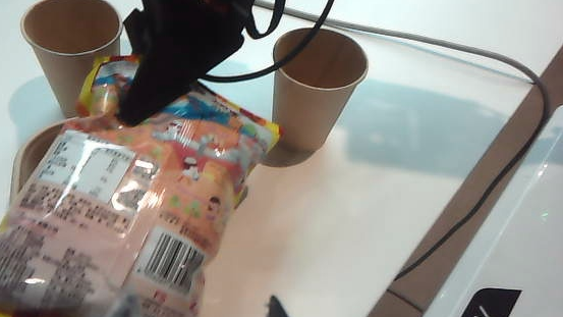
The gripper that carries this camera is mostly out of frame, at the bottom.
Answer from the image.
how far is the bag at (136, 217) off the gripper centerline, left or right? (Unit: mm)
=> Roughly 46 millimetres to the left.
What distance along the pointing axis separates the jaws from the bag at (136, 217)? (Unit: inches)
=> 4.5 inches more.
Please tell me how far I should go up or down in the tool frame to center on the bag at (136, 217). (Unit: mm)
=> Go 71 millimetres down.
